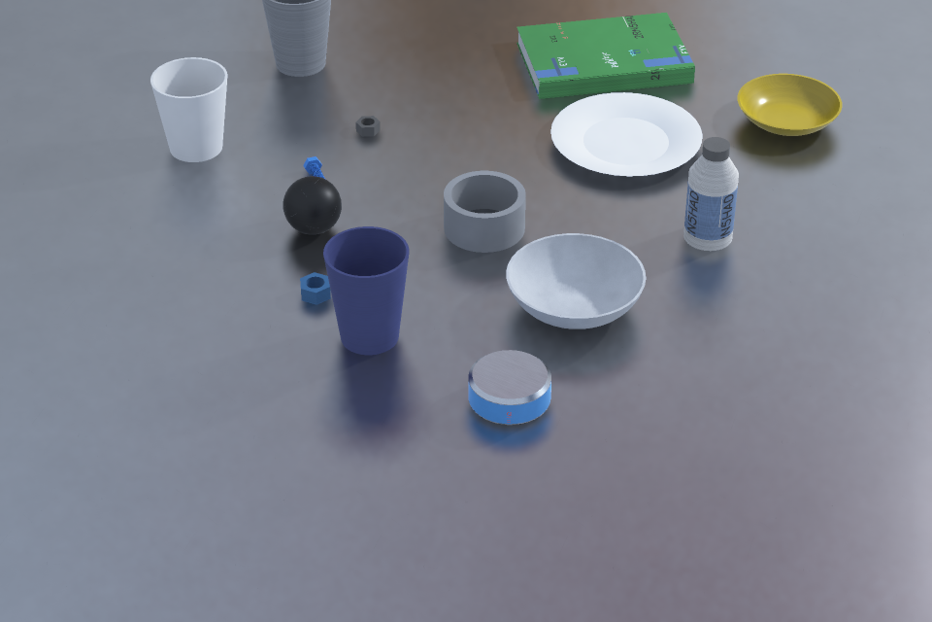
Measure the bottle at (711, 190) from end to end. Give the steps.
Real size ≈ 13.3 cm
Edge pixels: (706, 250), (717, 137)
Size in the image = sqrt((717 - 706)^2 + (250 - 137)^2) = 114 px
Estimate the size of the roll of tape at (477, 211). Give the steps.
Real size ≈ 9.1 cm
Edge pixels: (444, 211), (524, 211)
Size in the image = 524 - 444 = 80 px
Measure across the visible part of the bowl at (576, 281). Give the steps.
Real size ≈ 14.9 cm
Edge pixels: (507, 281), (645, 281)
Size in the image = 645 - 507 = 138 px
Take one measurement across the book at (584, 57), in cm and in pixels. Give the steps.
Real size ≈ 20.9 cm
Edge pixels: (525, 63), (685, 47)
Size in the image = sqrt((685 - 525)^2 + (63 - 47)^2) = 161 px
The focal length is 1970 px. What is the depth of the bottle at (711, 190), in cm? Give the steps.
Distance from the camera = focal length * real size / size in the image = 1970 * 13.3 / 114 = 229.8 cm
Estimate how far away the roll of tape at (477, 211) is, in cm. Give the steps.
Distance from the camera = focal length * real size / size in the image = 1970 * 9.1 / 80 = 224.1 cm
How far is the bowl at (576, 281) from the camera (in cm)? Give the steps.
Distance from the camera = focal length * real size / size in the image = 1970 * 14.9 / 138 = 212.7 cm
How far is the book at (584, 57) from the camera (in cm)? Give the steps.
Distance from the camera = focal length * real size / size in the image = 1970 * 20.9 / 161 = 255.7 cm
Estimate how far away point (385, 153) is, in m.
2.388
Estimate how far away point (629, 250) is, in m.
2.163
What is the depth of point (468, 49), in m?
2.578
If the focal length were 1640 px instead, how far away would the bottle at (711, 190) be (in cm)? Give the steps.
Distance from the camera = focal length * real size / size in the image = 1640 * 13.3 / 114 = 191.3 cm
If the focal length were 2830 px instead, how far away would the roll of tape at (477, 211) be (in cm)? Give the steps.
Distance from the camera = focal length * real size / size in the image = 2830 * 9.1 / 80 = 321.9 cm
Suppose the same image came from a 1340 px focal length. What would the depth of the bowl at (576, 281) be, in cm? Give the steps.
Distance from the camera = focal length * real size / size in the image = 1340 * 14.9 / 138 = 144.7 cm
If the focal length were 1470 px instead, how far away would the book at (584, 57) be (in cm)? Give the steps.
Distance from the camera = focal length * real size / size in the image = 1470 * 20.9 / 161 = 190.8 cm
